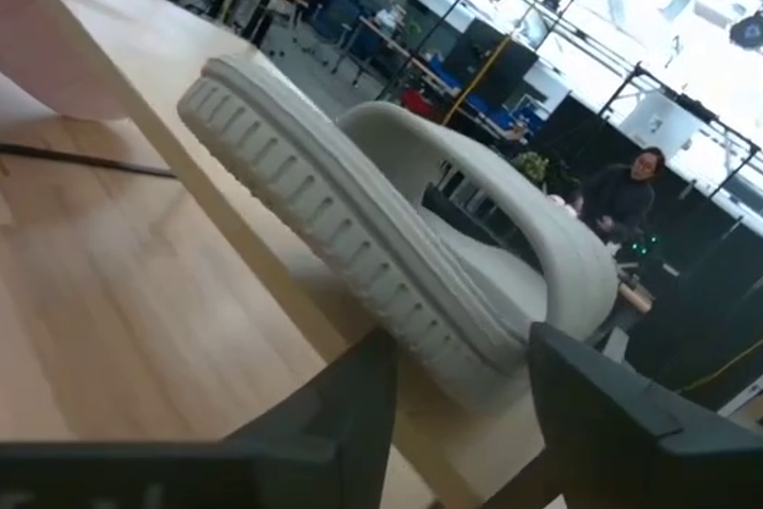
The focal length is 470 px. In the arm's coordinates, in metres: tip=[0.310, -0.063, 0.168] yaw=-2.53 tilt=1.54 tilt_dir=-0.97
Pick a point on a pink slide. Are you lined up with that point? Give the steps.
Pink slide: at (16, 39)
Going straight down, the gripper lands at: (471, 336)
Gap right in the image: about -0.285 m
Gap up in the image: about 0.255 m
Image right, in the arm's axes = (cos(yaw), sin(yaw)) = (cos(-2.53), sin(-2.53)) = (-0.819, -0.574)
Image up, in the arm's axes = (-sin(yaw), cos(yaw)) = (0.574, -0.819)
Move = gap right * image right + gap up * image up = -0.285 * (-0.819, -0.574) + 0.255 * (0.574, -0.819) = (0.380, -0.045) m
Goal = tip + move = (0.310, -0.063) + (0.380, -0.045) = (0.690, -0.108) m
Length of the move = sqrt(0.380^2 + (-0.045)^2) = 0.383 m
Lined up (within 0.02 m)? 0.383 >= 0.02, so no
